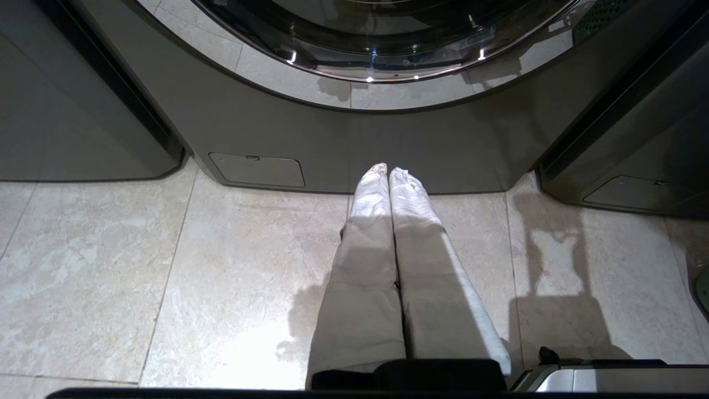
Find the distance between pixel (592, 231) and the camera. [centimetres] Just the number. 75.7
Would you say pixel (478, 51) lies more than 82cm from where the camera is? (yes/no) no
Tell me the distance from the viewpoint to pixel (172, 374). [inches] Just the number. 25.7
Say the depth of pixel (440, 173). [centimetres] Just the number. 68.4
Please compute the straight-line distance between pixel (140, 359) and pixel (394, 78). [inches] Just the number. 25.6
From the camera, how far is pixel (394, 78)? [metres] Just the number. 0.444
